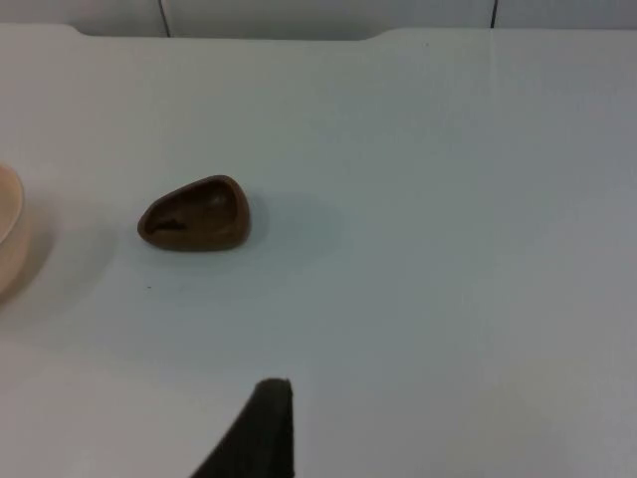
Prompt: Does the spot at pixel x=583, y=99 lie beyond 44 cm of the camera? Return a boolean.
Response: true

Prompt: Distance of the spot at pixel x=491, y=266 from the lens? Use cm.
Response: roughly 48.7 cm

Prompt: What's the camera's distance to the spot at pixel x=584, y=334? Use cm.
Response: roughly 44.1 cm

